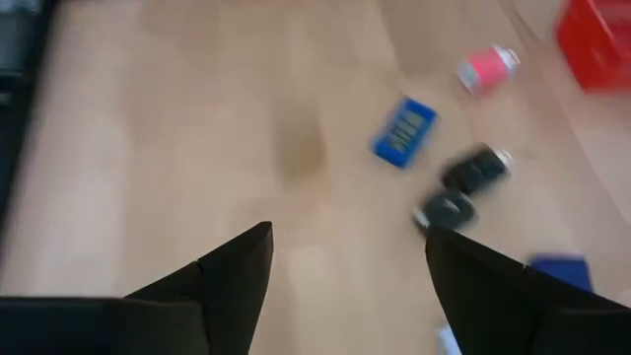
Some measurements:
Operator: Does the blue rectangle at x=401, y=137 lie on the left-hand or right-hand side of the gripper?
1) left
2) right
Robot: 2
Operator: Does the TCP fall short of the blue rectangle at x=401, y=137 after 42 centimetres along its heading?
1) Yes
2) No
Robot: 2
